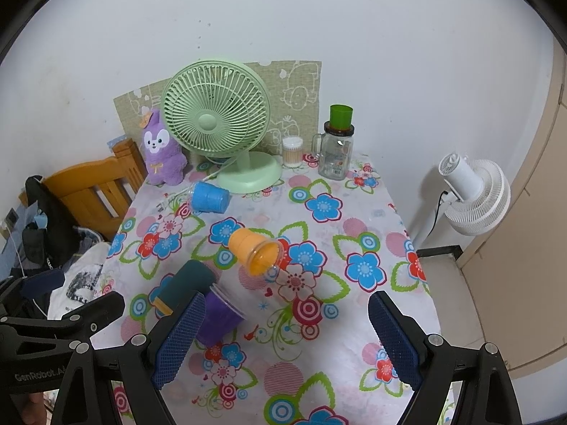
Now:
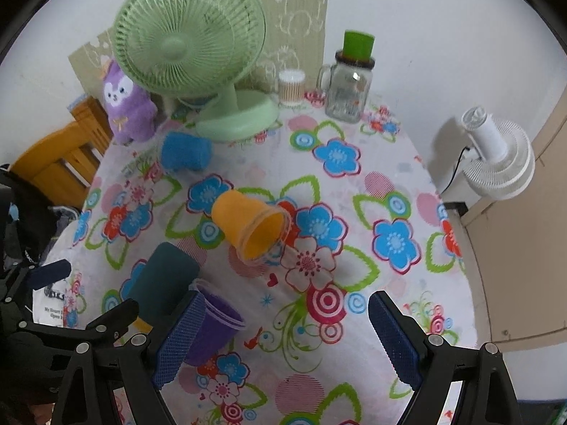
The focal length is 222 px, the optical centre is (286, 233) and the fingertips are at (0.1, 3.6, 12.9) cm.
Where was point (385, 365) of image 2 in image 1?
[355, 360]
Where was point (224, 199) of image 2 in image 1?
[236, 234]
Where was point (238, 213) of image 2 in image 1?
[247, 242]
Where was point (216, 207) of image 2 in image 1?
[231, 240]
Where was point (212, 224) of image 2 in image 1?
[227, 252]
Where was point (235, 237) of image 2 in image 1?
[243, 258]
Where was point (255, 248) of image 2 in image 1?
[257, 268]
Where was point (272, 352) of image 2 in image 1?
[264, 344]
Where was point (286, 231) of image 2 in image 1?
[280, 259]
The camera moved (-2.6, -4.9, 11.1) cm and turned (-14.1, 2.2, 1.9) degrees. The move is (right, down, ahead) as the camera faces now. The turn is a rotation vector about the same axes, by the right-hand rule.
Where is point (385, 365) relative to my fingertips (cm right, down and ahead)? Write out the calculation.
Same point in image 1: (355, 360)
Lens distortion: too large to triangulate
Estimated depth ≈ 22.2 cm
Right of the camera ≈ 12.4 cm
Down from the camera ≈ 16.6 cm
Offset = (right, down, depth) − fingertips = (12.4, 16.6, 22.2) − (0.1, 3.6, 12.9) = (12.3, 13.0, 9.3) cm
Between the fingers? no
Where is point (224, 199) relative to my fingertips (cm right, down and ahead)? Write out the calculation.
Same point in image 1: (236, 234)
Lens distortion: small
With the camera's turn undone = (236, 234) rotated by (14.1, -2.2, -1.9) degrees = (224, 180)
Parallax in y = 180 − 199 = -19 px
Pixels from centre = 180 − 233 = -53 px
Depth = (focal length × move down − pixels from centre × move ahead) ÷ parallax = (222 × (-4.9) − (-53) × 11.1) ÷ (-19) = (-1087.8 − (-588.3)) ÷ (-19) = -499.5 ÷ (-19) = 26.3 cm
Right of the camera ≈ -7.7 cm
Down from the camera ≈ -4.1 cm
Offset = (right, down, depth) − fingertips = (-7.7, -4.1, 26.3) − (0.1, 3.6, 12.9) = (-7.8, -7.7, 13.4) cm
Between the fingers? no
